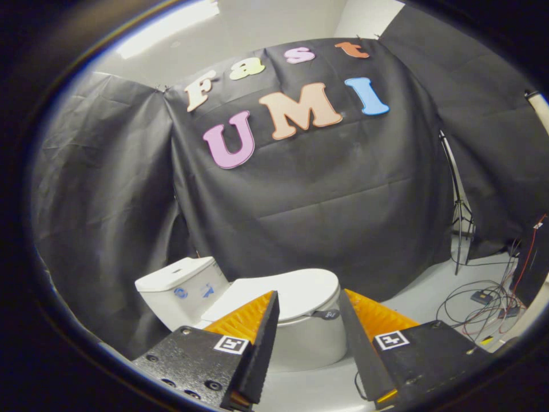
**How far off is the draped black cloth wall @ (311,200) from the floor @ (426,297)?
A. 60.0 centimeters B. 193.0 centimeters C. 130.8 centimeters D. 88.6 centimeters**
D. 88.6 centimeters

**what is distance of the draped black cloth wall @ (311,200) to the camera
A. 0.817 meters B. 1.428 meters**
A. 0.817 meters

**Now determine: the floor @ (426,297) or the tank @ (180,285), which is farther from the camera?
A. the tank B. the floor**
B. the floor

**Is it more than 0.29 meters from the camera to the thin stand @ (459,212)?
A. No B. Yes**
B. Yes

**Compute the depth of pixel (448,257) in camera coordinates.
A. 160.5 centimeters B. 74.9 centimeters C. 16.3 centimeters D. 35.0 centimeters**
B. 74.9 centimeters

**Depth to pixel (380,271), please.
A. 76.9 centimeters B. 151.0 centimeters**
A. 76.9 centimeters

